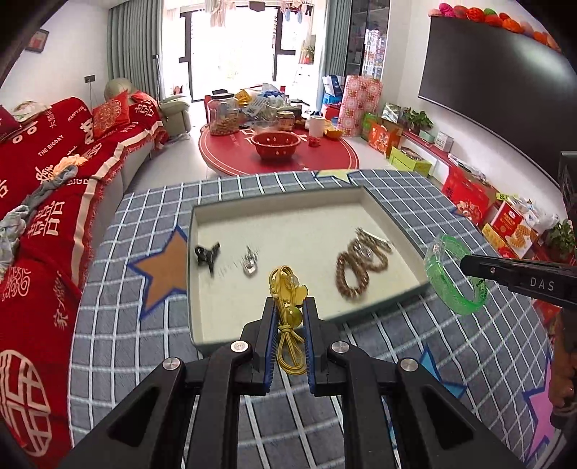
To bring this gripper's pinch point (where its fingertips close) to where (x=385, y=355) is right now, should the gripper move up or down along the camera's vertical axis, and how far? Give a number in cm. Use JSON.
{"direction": "down", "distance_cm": 8.2}

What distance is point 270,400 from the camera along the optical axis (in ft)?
0.556

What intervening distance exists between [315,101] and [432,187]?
325.6 centimetres

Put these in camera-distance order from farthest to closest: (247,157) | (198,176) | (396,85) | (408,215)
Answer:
(396,85), (198,176), (247,157), (408,215)

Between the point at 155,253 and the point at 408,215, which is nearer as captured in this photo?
the point at 155,253

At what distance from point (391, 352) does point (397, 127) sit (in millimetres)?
2429

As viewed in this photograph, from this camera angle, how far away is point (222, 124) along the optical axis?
941 millimetres

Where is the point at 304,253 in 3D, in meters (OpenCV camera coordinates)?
(0.018, 0.009, 0.295)

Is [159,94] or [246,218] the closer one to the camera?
[246,218]

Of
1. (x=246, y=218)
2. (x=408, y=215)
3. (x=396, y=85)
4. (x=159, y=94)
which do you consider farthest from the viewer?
(x=159, y=94)

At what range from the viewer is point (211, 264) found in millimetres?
260

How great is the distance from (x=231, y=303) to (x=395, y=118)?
2716 mm

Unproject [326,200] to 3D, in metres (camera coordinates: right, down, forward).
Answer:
(0.059, -0.078, 0.366)

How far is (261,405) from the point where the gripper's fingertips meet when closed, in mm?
118

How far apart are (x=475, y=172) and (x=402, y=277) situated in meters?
1.821

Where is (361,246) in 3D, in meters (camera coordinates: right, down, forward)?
(0.098, -0.001, 0.300)

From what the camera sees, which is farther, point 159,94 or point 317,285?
point 159,94

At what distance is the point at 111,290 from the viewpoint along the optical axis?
229 millimetres

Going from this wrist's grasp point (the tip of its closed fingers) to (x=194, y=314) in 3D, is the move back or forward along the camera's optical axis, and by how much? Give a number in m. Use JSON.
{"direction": "forward", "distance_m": 0.074}

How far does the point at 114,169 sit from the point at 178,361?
1.334m

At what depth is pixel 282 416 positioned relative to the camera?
15.9cm

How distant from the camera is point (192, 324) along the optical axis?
18.5 cm

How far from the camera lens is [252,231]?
318mm

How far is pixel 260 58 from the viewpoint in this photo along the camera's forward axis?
3.176 metres

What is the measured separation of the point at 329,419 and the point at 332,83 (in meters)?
3.247

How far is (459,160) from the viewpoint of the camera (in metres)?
1.424

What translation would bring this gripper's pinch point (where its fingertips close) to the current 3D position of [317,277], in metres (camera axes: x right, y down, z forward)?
(0.033, 0.003, 0.138)
